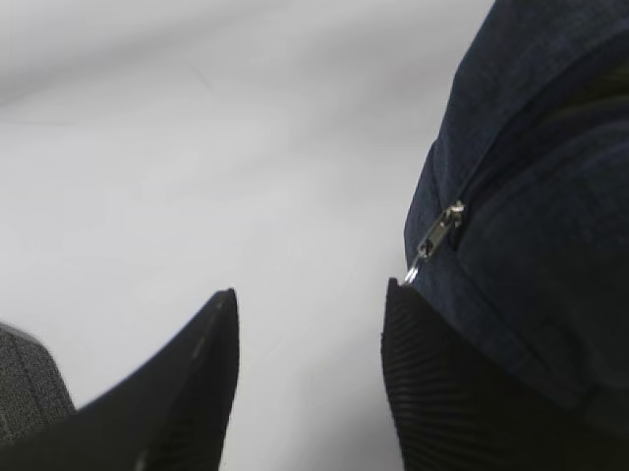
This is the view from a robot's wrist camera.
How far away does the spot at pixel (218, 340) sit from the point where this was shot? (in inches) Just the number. 3.7
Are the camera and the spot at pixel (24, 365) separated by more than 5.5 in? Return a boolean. true
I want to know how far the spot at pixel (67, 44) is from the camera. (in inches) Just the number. 15.2
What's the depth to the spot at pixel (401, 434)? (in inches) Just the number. 4.2
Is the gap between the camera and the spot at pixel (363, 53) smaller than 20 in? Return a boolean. true
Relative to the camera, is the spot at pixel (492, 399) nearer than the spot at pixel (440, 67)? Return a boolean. true
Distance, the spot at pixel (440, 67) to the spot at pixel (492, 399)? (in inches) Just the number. 12.7
